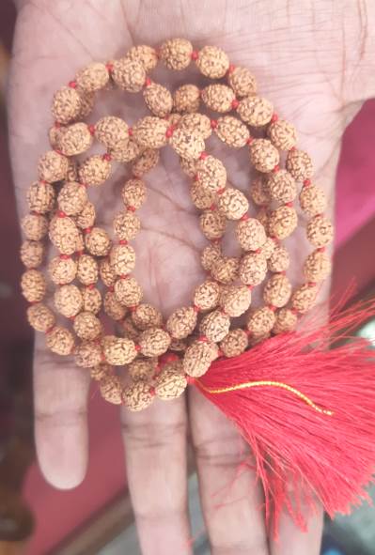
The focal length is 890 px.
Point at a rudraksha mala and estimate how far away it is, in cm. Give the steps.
Location: (210, 193)
Opposite edges: (128, 405), (210, 47)
Apparent size = √((210 - 128)² + (405 - 47)²) = 367 px
Real size ≈ 9.7 cm
Depth = focal length · real size / apparent size = 890 · 9.7 / 367 = 23.5 cm
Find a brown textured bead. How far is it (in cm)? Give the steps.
Location: (64, 235)
Opposite edges: (56, 217), (70, 254)
Apparent size = √((70 - 56)² + (254 - 217)²) = 40 px
Real size ≈ 1.0 cm
Depth = focal length · real size / apparent size = 890 · 1.0 / 40 = 22.2 cm
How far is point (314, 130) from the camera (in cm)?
24.4
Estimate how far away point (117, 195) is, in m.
0.25
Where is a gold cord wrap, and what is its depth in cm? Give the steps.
Location: (266, 385)
Opposite edges: (195, 379), (333, 412)
Apparent size = √((333 - 195)² + (412 - 379)²) = 142 px
Real size ≈ 3.7 cm
Depth = focal length · real size / apparent size = 890 · 3.7 / 142 = 23.2 cm
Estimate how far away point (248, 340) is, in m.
0.24
